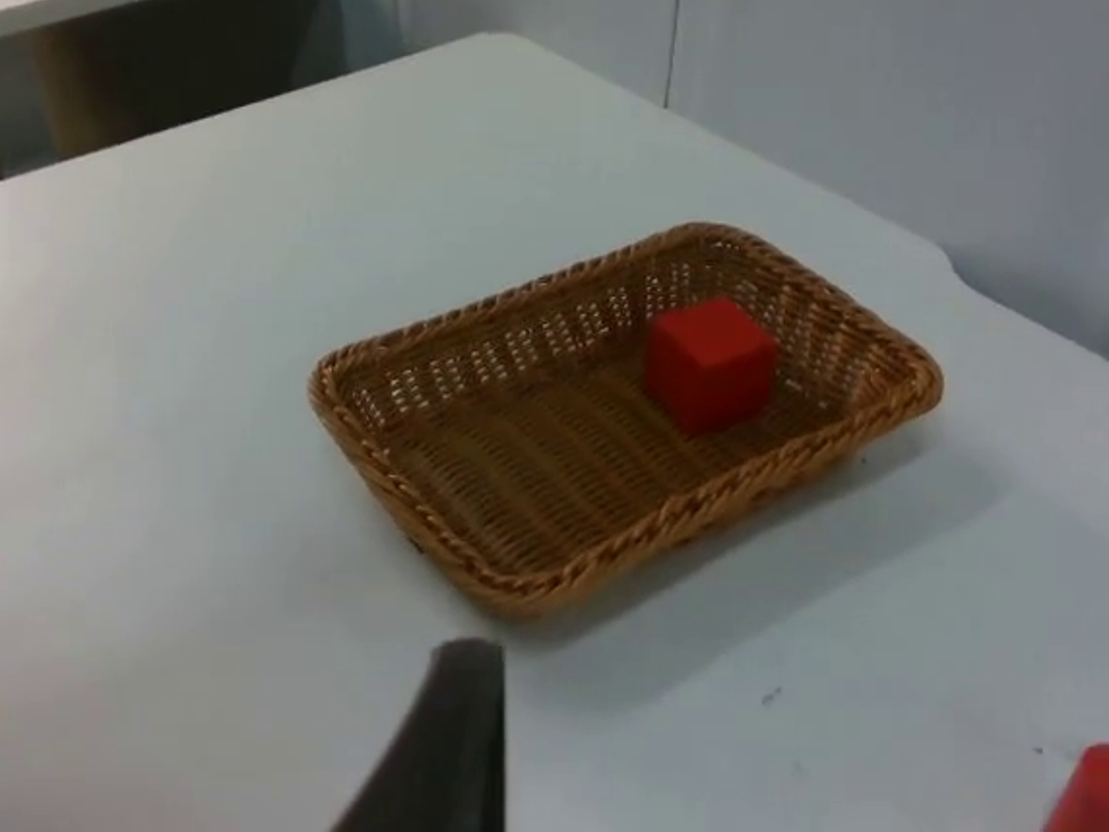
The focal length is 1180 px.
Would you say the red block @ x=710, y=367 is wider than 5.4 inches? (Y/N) N.
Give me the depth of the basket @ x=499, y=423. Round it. 26 inches.
